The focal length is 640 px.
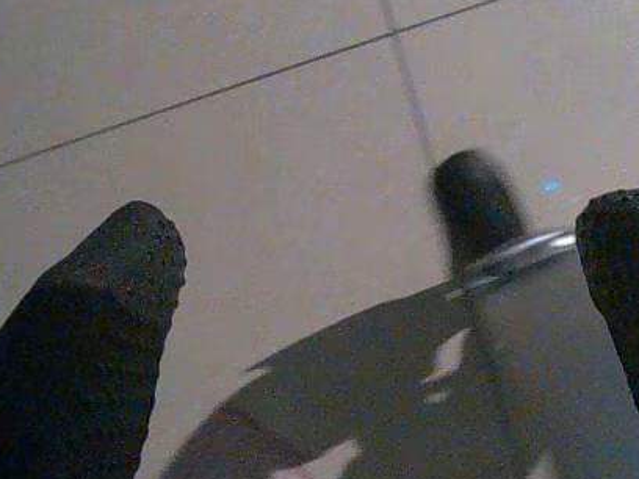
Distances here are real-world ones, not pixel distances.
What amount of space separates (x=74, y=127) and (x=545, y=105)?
1.664 feet

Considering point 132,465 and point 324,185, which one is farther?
point 324,185

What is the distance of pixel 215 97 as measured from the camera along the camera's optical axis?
0.661m

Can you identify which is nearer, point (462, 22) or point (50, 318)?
point (50, 318)

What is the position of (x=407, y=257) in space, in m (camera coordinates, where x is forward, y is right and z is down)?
(0.631, 0.088, 0.017)

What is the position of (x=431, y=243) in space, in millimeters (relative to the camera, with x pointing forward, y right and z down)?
(625, 110, 3)

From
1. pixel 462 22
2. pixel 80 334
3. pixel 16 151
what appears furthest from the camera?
pixel 16 151

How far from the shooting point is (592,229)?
0.096m

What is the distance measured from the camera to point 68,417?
0.067 m

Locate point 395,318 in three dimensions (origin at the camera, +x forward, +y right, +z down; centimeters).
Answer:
(63.5, 7.5, 7.7)

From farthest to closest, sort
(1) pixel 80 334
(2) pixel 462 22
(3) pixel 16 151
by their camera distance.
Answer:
(3) pixel 16 151 → (2) pixel 462 22 → (1) pixel 80 334

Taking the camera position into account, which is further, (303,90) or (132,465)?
(303,90)

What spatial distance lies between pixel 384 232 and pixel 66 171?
0.368m

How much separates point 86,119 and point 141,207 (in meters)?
0.662

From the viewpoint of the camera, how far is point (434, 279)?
62.4 centimetres

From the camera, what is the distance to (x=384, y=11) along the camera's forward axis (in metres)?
0.616

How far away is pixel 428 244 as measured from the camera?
626 mm

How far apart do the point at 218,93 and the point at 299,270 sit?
204mm

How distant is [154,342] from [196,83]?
0.615m

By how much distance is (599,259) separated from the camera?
3.75 inches

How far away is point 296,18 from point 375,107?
0.123 m

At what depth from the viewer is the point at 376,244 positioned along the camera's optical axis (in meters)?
0.636

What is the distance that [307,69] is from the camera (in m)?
0.637
